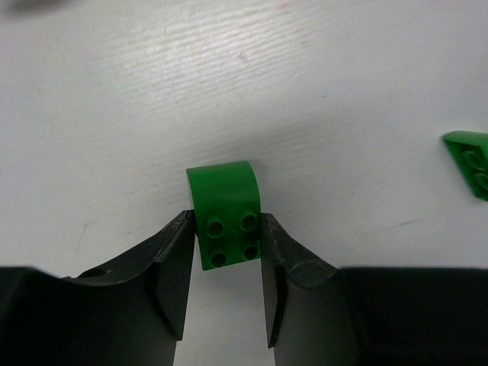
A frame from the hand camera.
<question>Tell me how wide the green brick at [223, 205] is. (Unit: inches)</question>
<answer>1.2 inches, roughly.</answer>
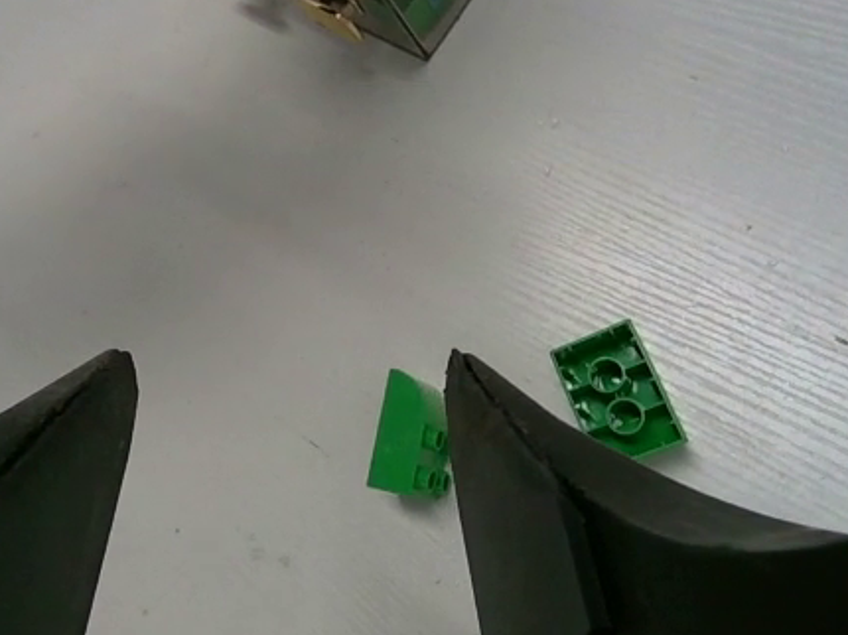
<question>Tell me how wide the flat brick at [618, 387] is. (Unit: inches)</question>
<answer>1.2 inches, roughly.</answer>
